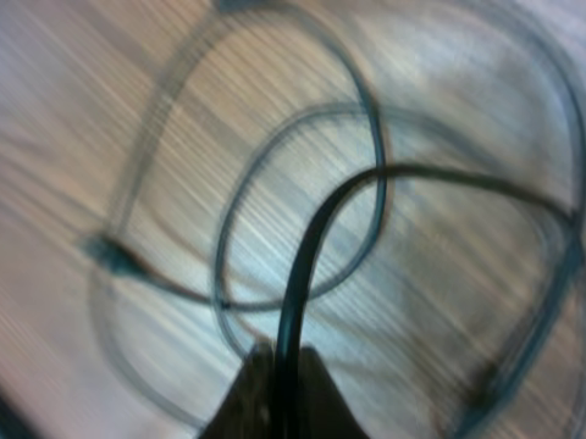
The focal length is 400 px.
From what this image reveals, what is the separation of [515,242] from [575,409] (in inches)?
2.99

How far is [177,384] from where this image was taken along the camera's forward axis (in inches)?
9.70

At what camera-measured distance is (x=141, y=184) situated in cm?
22.5

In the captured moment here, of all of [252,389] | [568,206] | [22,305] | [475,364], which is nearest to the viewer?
[252,389]

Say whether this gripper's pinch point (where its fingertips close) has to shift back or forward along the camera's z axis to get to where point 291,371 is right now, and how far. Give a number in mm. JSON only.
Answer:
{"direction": "back", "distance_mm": 18}

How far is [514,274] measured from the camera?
163mm

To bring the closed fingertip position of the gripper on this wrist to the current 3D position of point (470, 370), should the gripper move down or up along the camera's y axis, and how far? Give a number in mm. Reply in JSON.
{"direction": "down", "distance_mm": 34}

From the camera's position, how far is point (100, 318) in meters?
0.26

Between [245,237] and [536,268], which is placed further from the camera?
[245,237]

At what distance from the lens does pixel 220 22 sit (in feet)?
0.62

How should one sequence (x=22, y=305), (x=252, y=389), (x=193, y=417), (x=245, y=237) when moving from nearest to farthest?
(x=252, y=389) → (x=245, y=237) → (x=193, y=417) → (x=22, y=305)

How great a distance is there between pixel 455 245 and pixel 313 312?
77mm

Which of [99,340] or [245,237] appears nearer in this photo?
[245,237]

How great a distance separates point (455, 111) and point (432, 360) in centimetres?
11.2

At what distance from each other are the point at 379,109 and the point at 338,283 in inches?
3.27

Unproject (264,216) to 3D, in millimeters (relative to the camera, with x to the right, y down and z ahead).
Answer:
(-14, -2, 201)

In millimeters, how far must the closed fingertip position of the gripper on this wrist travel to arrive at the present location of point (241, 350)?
137

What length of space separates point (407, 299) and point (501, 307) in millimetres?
39

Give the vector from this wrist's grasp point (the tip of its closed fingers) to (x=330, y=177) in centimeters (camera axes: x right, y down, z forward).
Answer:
(1.7, -5.4, 8.9)

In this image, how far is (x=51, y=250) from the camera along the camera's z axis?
0.26 m

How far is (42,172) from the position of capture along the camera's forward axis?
0.25 metres

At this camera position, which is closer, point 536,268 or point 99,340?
point 536,268

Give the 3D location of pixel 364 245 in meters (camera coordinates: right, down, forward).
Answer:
(0.033, 0.012, 0.184)

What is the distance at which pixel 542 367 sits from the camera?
16.7 cm

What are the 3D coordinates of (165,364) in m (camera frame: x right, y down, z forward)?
(-0.079, 0.090, 0.247)

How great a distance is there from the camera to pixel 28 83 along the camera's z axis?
242 millimetres

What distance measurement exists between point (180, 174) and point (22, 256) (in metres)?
0.15
